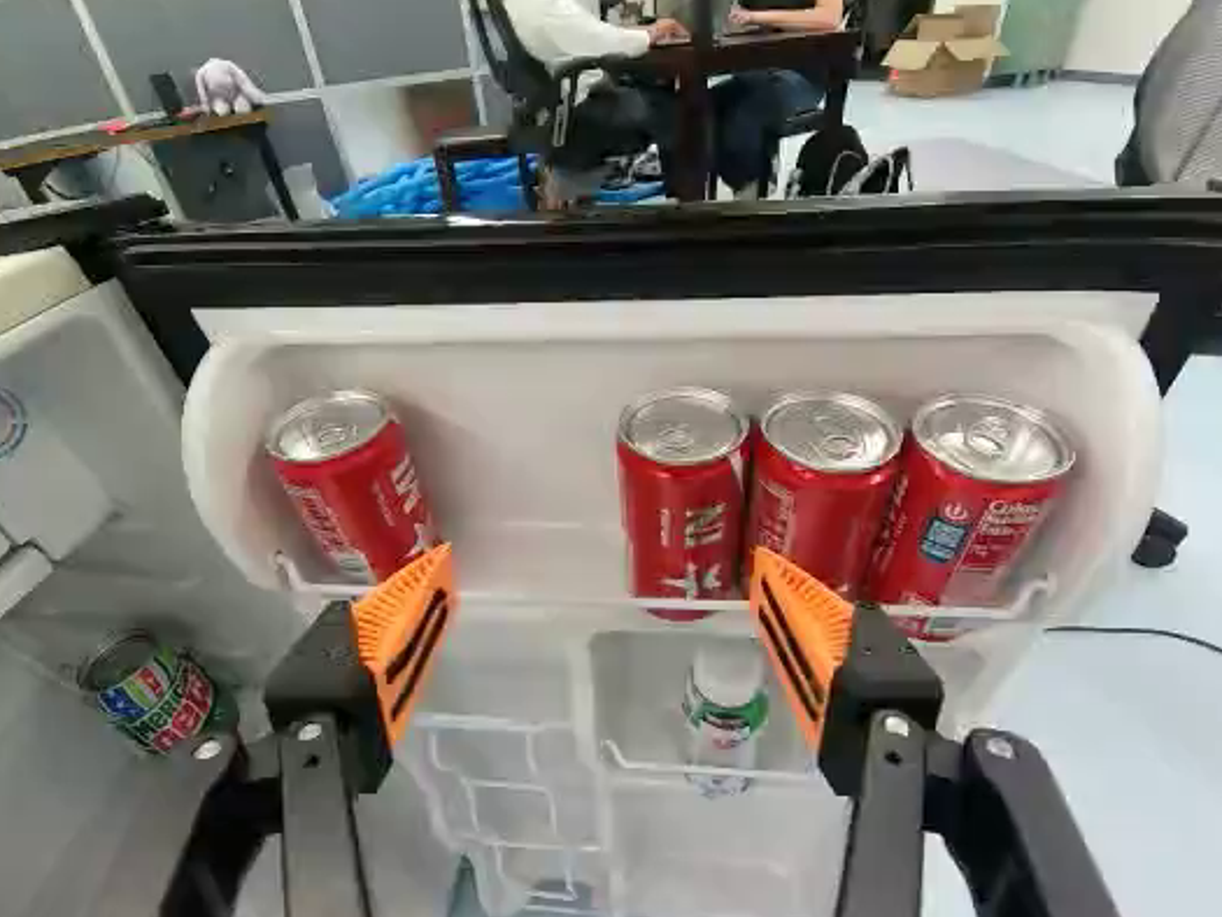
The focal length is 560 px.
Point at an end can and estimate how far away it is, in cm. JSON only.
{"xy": [967, 508], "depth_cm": 20.7}
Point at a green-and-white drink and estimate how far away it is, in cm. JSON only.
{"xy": [725, 715], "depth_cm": 33.4}
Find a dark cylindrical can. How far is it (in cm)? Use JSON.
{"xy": [154, 692], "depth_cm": 40.1}
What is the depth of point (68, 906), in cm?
47.8
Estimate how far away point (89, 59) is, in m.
2.26
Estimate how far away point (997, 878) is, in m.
0.10
